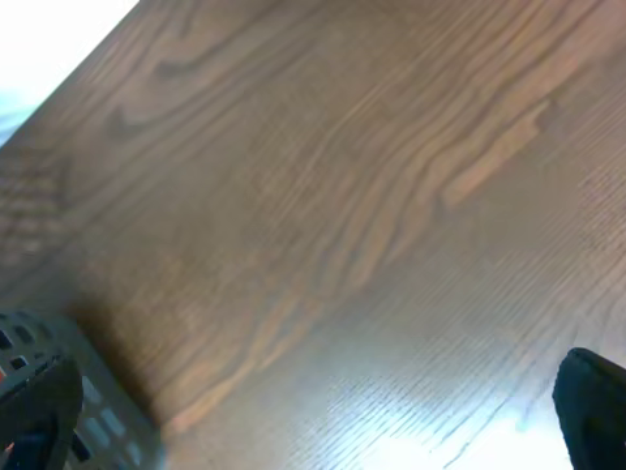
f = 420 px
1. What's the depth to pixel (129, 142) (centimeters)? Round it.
Roughly 42 centimeters from the viewpoint.
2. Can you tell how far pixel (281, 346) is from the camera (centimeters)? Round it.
I'd say 39 centimeters.
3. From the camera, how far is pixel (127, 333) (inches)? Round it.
The camera is 17 inches from pixel (127, 333).
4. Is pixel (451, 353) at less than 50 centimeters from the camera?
Yes.
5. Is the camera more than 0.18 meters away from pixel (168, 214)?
Yes.
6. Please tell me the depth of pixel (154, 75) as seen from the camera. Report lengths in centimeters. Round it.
Maybe 42 centimeters.
